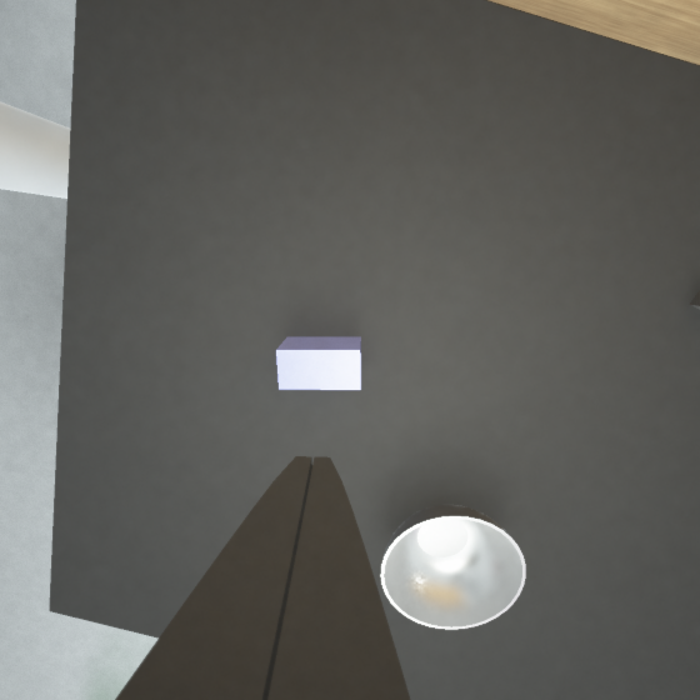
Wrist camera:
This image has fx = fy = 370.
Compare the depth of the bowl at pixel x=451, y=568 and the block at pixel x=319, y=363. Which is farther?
The bowl.
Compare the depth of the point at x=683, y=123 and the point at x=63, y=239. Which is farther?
The point at x=63, y=239.
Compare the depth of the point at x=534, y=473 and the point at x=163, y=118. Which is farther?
The point at x=534, y=473.
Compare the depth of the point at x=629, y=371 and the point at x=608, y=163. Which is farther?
The point at x=629, y=371.
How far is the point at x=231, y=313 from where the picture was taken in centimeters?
About 34.6cm.
